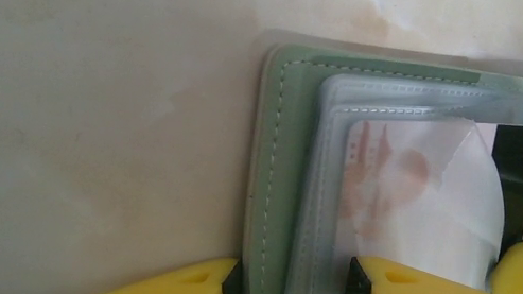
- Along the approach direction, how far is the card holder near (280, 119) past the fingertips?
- About 0.005m, forward only.
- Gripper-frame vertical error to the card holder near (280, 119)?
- Shift 0.036m up.
